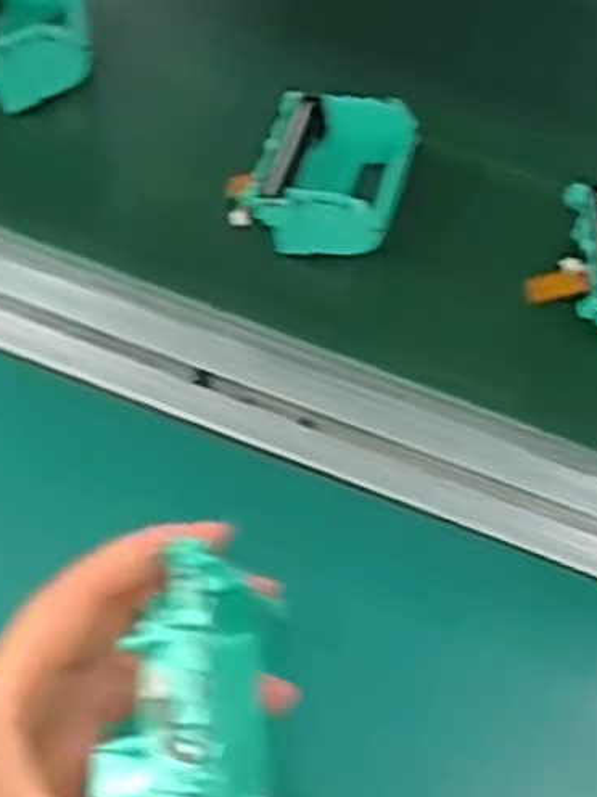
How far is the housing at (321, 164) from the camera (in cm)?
45.0
